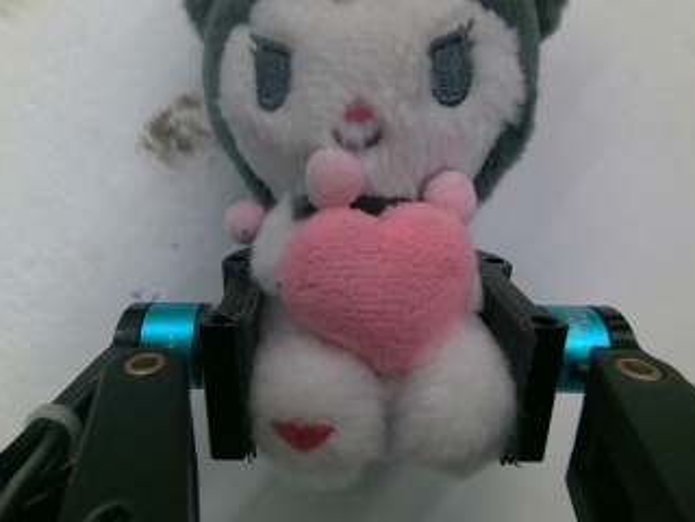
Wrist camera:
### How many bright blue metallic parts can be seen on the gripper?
There are two bright blue metallic parts.

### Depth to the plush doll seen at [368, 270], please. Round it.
approximately 7 centimeters

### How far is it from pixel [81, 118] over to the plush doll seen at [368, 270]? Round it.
approximately 11 centimeters

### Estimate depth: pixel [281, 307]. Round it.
approximately 8 centimeters

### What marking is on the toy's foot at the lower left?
a red heart-like patch

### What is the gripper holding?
a plush toy with a pink heart

